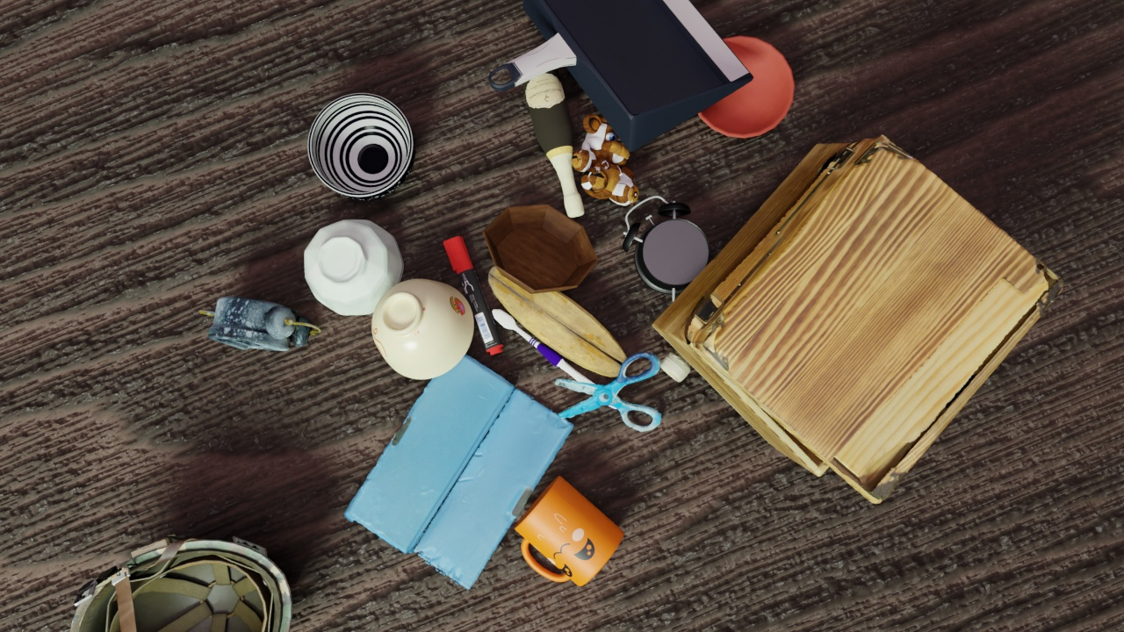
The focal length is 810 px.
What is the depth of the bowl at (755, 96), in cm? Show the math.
Endpoints: (763, 40), (731, 137)
Actual span ≈ 12.1 cm
Span in the image = sqrt((763 - 731)^2 + (137 - 40)^2) = 102 px
Depth = focal length * actual span / span in the image = 810 * 12.1 / 102 = 96.1 cm
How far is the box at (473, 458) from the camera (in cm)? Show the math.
Endpoints: (510, 383), (400, 551)
Actual span ≈ 23.2 cm
Span in the image = sqrt((510 - 400)^2 + (551 - 383)^2) = 201 px
Depth = focal length * actual span / span in the image = 810 * 23.2 / 201 = 93.5 cm
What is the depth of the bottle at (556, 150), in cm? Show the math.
Endpoints: (538, 75), (580, 216)
Actual span ≈ 17.3 cm
Span in the image = sqrt((580 - 538)^2 + (216 - 75)^2) = 147 px
Depth = focal length * actual span / span in the image = 810 * 17.3 / 147 = 95.3 cm
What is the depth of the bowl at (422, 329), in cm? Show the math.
Endpoints: (370, 327), (475, 327)
Actual span ≈ 11.7 cm
Span in the image = 475 - 370 = 105 px
Depth = focal length * actual span / span in the image = 810 * 11.7 / 105 = 90.3 cm
